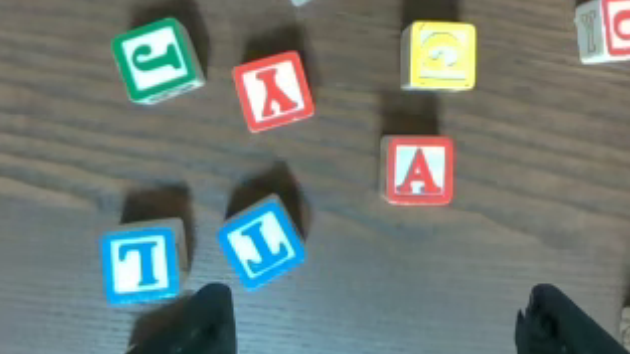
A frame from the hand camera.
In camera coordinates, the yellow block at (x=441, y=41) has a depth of 30.1 cm.
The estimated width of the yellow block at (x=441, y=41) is 3.1 cm.
